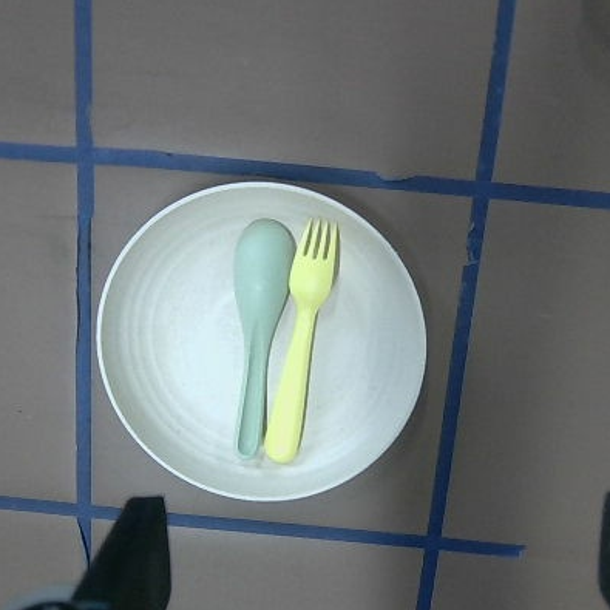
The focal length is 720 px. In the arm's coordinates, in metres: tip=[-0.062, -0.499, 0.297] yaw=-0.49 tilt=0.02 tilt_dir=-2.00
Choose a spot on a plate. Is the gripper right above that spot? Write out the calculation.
Plate: at (169, 334)
Going straight down, the gripper lands at: (359, 291)
Offset right in the image ≈ -0.121 m
Offset up in the image ≈ -0.025 m
Image right, in the arm's axes = (cos(yaw), sin(yaw)) = (cos(-0.49), sin(-0.49)) = (0.882, -0.471)
Image up, in the arm's axes = (-sin(yaw), cos(yaw)) = (0.471, 0.882)
Move = offset right * image right + offset up * image up = -0.121 * (0.882, -0.471) + (-0.025) * (0.471, 0.882) = (-0.118, 0.035) m
Target = tip + move = (-0.062, -0.499) + (-0.118, 0.035) = (-0.180, -0.464) m
Length of the move = sqrt((-0.118)^2 + 0.035^2) = 0.123 m
Lined up (within 0.02 m)? 0.123 >= 0.02, so no
